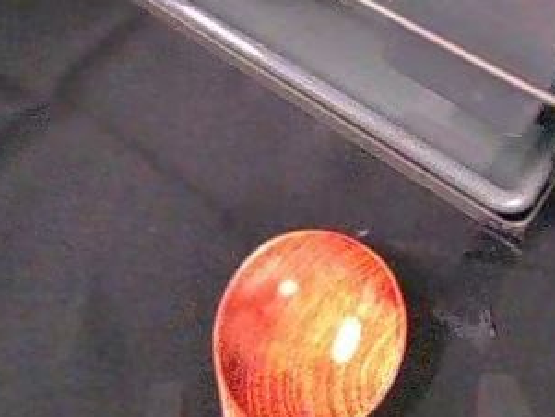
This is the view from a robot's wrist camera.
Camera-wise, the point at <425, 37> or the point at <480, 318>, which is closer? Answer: The point at <425, 37>.
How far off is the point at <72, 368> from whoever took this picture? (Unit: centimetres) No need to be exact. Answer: Roughly 26 centimetres.
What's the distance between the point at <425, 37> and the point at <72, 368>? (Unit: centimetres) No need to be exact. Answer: Roughly 16 centimetres.
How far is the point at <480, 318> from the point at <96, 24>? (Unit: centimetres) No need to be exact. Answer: Roughly 20 centimetres.
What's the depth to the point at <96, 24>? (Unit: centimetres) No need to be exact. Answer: Roughly 32 centimetres.
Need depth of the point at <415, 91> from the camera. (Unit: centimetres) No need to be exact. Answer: Roughly 29 centimetres.
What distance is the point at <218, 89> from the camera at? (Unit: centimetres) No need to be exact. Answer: Roughly 30 centimetres.
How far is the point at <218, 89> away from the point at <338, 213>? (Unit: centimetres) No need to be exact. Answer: Roughly 7 centimetres.
